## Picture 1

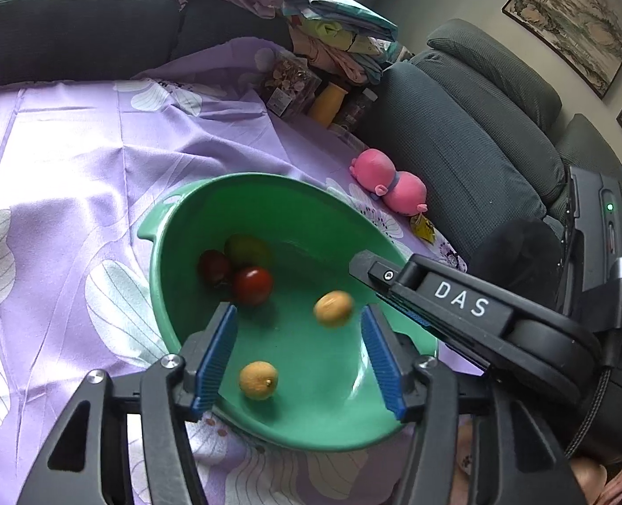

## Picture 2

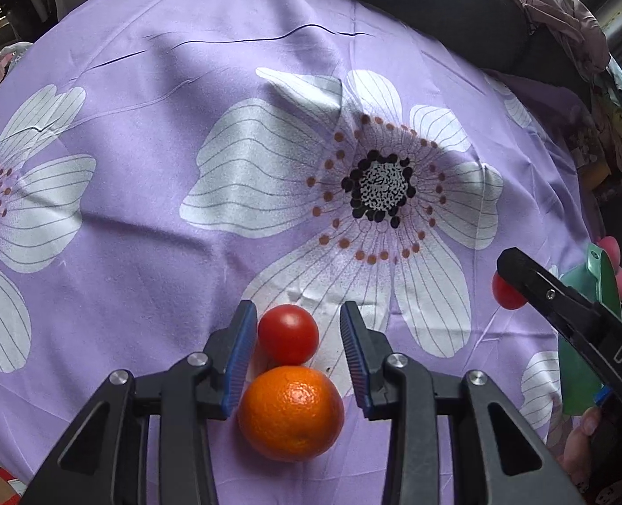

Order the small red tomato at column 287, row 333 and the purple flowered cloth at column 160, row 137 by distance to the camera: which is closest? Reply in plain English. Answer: The small red tomato is nearer.
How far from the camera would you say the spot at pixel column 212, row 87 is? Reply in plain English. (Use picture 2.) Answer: That's 0.136 meters.
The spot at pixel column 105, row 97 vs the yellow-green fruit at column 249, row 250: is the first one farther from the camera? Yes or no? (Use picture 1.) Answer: yes
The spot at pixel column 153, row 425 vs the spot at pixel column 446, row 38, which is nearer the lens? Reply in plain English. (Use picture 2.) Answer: The spot at pixel column 153, row 425, it seems.
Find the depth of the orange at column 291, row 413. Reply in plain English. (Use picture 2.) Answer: Roughly 0.088 meters from the viewpoint.
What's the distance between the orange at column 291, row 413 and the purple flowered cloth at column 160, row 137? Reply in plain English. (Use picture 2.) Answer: Estimated: 0.160 meters.
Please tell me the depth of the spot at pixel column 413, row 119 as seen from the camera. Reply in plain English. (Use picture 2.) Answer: Looks like 0.176 meters.
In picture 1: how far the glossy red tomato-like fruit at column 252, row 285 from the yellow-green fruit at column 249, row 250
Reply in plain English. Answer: Somewhere around 0.035 meters.
